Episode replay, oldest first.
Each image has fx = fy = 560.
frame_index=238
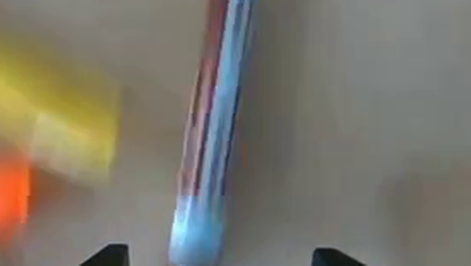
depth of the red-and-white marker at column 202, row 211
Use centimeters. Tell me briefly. It's roughly 11.9 centimetres from the lens.
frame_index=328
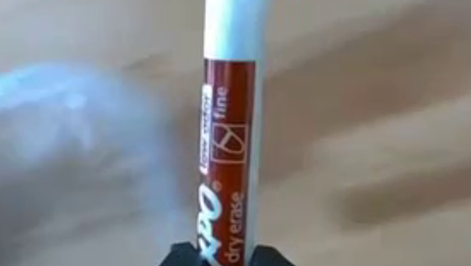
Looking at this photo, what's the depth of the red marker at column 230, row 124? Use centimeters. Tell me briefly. Around 9.3 centimetres.
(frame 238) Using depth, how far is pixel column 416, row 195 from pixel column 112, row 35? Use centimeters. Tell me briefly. I'd say 7.4 centimetres.
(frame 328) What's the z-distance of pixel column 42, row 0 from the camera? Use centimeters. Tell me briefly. It's 22.6 centimetres away.
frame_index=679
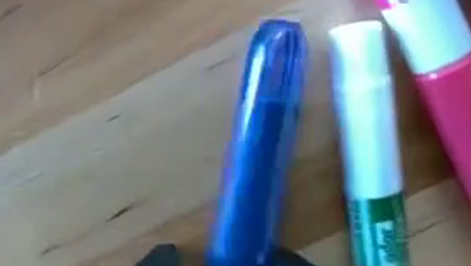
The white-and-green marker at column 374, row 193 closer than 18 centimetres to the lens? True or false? true
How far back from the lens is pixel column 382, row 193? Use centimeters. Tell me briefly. I'd say 9.2 centimetres.
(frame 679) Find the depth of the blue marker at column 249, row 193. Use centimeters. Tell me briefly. Looks like 9.0 centimetres.
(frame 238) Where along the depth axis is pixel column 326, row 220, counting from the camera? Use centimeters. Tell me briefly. Around 12.4 centimetres.
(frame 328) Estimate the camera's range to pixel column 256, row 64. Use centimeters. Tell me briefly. Close to 9.3 centimetres.
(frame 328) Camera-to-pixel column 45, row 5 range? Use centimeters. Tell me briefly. Somewhere near 22.6 centimetres.
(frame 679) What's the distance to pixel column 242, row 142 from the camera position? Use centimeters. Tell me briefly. Maybe 9.0 centimetres.
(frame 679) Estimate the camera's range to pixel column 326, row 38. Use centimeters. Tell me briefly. Maybe 9.9 centimetres.
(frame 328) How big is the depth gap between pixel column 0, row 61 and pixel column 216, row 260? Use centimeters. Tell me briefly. 13.5 centimetres.
